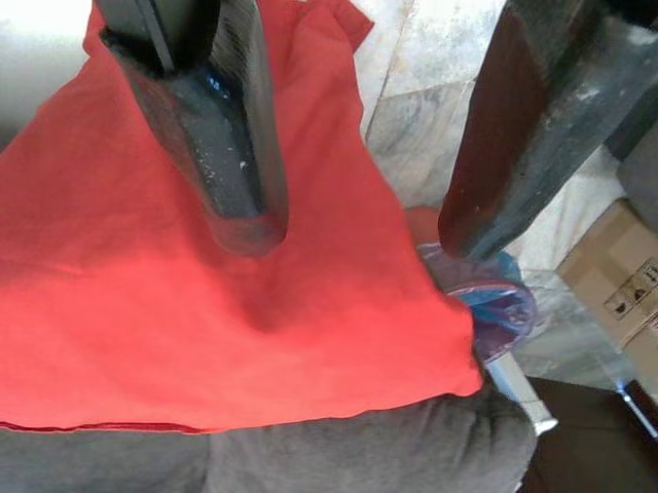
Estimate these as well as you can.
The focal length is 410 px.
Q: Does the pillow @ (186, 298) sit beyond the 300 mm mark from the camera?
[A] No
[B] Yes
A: [A] No
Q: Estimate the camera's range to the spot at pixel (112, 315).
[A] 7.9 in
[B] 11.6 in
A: [A] 7.9 in
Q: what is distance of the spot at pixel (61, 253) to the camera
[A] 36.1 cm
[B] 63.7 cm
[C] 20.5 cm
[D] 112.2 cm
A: [C] 20.5 cm
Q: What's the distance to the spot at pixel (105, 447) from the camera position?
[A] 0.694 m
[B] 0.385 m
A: [B] 0.385 m
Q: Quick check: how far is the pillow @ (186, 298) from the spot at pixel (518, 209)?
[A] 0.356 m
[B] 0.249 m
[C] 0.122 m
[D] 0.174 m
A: [D] 0.174 m
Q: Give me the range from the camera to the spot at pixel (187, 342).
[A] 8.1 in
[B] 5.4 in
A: [A] 8.1 in
